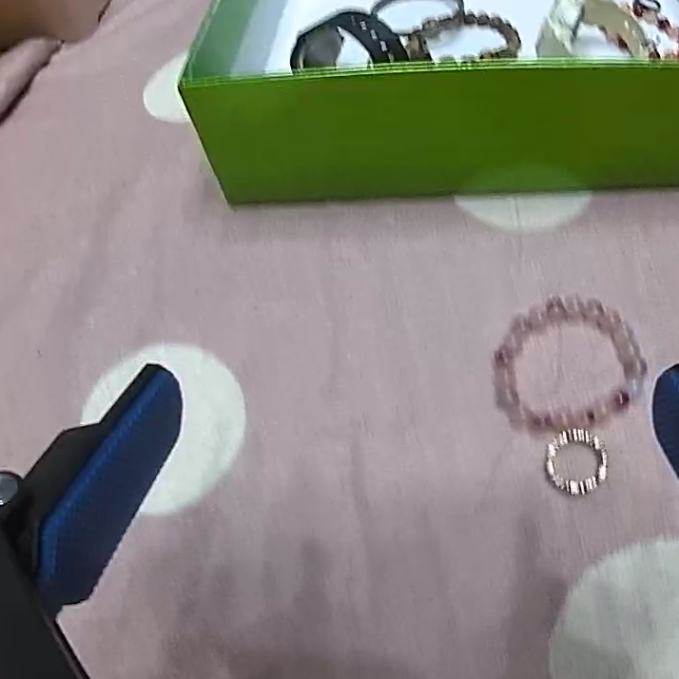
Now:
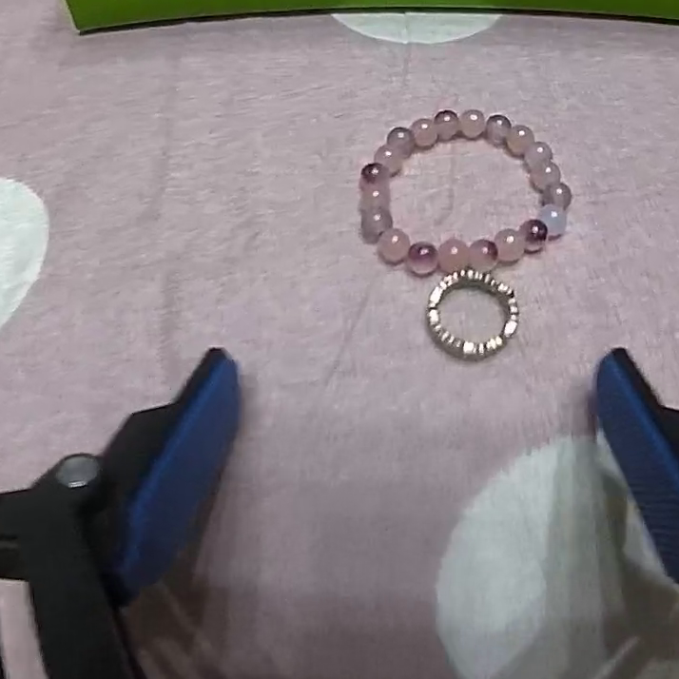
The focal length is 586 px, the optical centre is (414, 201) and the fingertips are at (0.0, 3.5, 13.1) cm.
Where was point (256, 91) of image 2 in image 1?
[401, 281]
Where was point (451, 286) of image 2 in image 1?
[561, 444]
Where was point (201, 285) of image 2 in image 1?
[379, 446]
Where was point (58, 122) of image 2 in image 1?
[230, 298]
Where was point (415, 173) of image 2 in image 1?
[532, 353]
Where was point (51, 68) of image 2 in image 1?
[211, 243]
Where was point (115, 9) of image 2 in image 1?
[262, 189]
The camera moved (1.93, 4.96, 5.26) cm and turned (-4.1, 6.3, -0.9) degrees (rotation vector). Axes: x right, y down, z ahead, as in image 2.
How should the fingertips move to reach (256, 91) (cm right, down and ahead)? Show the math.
Same point in image 1: (401, 281)
Lens distortion: small
With the camera's turn undone = (401, 281) rotated by (4.1, -6.3, 0.9) degrees = (335, 238)
Shift in y = 238 - 91 = 147 px
Pixels from centre = 238 - 201 = 37 px
Depth = (focal length × move down - pixels from centre × move ahead) / shift = (586 × 4.96 - 37 × 5.26) / 147 = (2906.56 - 194.62) / 147 = 2711.94 / 147 = 18.4 cm
Right of the camera ≈ -5.2 cm
Down from the camera ≈ -3.6 cm
Offset = (right, down, depth) - fingertips = (-5.2, -3.6, 18.4) - (0.0, 3.5, 13.1) = (-5.2, -7.1, 5.3) cm
Would closing now pinch that exact spot? no
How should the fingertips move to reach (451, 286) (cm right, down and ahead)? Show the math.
Same point in image 1: (561, 444)
Lens distortion: too large to triangulate
Estimated depth ≈ 14.2 cm
Right of the camera = (x - centre x) × depth / focal length = (451 - 414) × 14.2 / 586 = 0.9 cm
Down from the camera = (y - centre y) × depth / focal length = (286 - 201) × 14.2 / 586 = 2.1 cm
Offset = (right, down, depth) - fingertips = (0.9, 2.1, 14.2) - (0.0, 3.5, 13.1) = (0.9, -1.4, 1.1) cm
Would closing now pinch that exact spot? maybe
